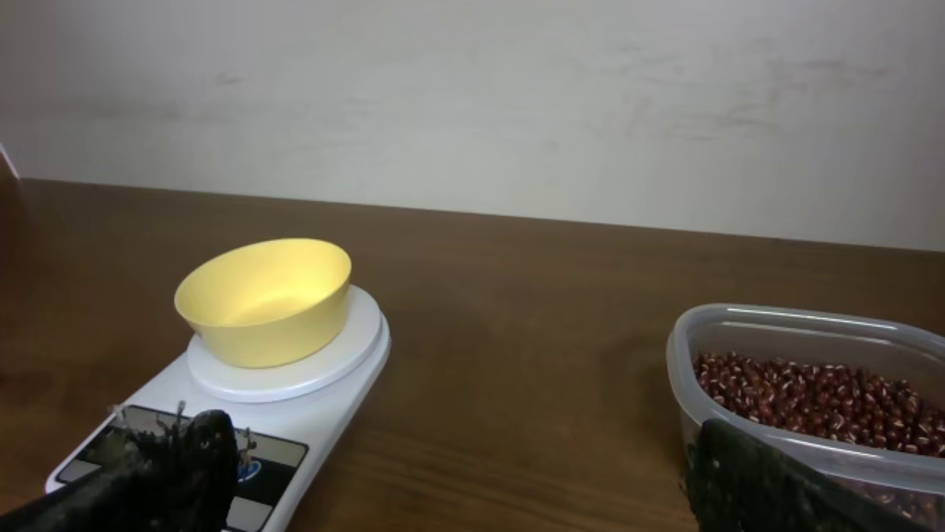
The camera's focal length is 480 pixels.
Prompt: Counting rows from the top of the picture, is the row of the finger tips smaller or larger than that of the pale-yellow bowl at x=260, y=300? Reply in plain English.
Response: The row number is larger for the finger tips.

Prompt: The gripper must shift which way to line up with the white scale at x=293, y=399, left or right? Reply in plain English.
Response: To center on the white scale at x=293, y=399, the arm must translate left.

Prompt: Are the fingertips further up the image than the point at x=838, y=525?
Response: Yes.

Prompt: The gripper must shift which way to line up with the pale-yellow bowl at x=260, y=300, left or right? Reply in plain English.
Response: To center on the pale-yellow bowl at x=260, y=300, the arm must translate left.

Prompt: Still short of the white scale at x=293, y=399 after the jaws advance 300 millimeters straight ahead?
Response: no

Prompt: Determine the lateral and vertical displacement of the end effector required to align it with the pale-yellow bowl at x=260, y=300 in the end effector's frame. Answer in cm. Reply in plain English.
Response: To line the gripper up with the pale-yellow bowl at x=260, y=300 in its own frame, it should move 17.1 centimeters left and 11.6 centimeters down.

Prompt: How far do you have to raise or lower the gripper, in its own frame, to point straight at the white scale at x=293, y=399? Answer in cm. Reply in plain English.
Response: For the arm to point straight at the white scale at x=293, y=399, its up/down shift in the gripper's own frame is 14.3 centimeters down.

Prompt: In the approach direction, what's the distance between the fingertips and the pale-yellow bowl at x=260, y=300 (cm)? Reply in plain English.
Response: Counting only the direction the gripper points, the pale-yellow bowl at x=260, y=300 is ahead of the jaw tips by 26.8 centimeters.

